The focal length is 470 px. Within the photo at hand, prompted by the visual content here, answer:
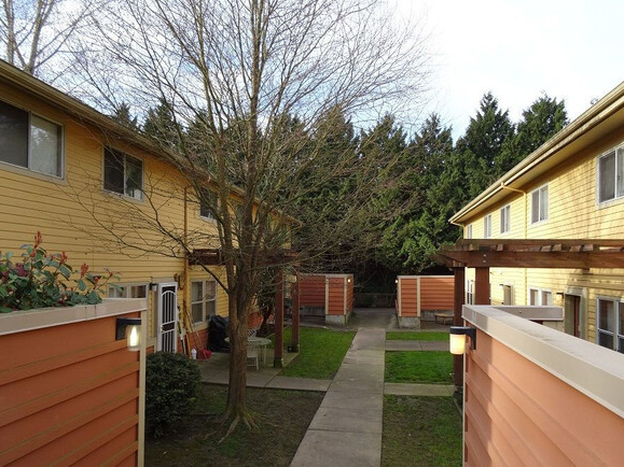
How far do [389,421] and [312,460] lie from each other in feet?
6.66

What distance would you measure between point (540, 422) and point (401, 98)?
250 inches

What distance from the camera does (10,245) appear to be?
6573 mm

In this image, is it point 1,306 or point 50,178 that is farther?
point 50,178

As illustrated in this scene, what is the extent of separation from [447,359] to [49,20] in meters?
12.6

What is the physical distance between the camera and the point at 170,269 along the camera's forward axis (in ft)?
37.1

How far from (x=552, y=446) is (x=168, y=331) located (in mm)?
10335

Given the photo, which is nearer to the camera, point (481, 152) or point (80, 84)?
point (80, 84)

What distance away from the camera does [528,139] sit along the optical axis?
2969cm

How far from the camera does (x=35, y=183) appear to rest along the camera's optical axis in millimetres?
6995

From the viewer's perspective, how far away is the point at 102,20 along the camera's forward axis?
6.68 metres

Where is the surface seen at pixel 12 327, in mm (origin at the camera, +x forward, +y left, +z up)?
(2713, 1722, -542)

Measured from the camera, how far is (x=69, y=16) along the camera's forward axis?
7.36m

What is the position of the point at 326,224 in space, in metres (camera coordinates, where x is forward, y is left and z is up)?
(7.59, -0.23, 0.15)

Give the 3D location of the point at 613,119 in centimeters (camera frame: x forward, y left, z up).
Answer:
(691, -444, 167)

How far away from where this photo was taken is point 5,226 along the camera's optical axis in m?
6.52

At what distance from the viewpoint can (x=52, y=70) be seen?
322 inches

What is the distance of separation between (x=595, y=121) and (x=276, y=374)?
7.87 m

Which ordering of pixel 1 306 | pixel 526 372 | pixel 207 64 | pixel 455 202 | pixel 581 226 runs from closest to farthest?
pixel 526 372
pixel 1 306
pixel 207 64
pixel 581 226
pixel 455 202

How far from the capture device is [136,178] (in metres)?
9.65

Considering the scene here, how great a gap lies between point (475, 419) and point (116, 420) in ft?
9.14

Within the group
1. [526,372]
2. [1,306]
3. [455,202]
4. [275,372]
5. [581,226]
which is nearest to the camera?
[526,372]

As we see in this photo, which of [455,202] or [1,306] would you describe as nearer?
[1,306]
